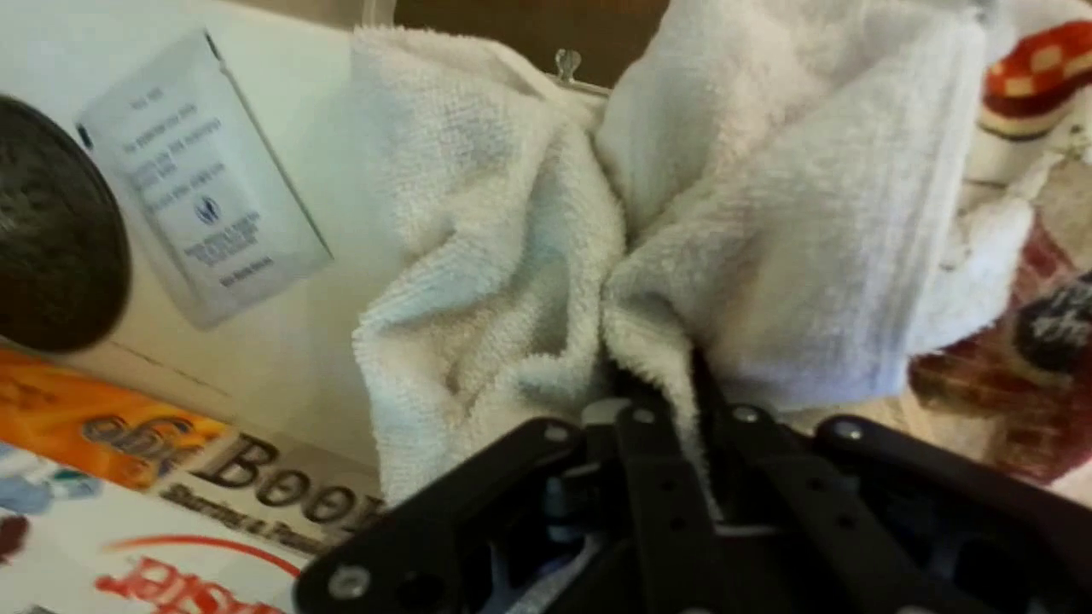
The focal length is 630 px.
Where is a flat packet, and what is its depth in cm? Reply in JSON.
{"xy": [209, 188], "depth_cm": 20.4}
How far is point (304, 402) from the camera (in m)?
0.22
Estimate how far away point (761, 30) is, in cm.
13.6
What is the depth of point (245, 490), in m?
0.20
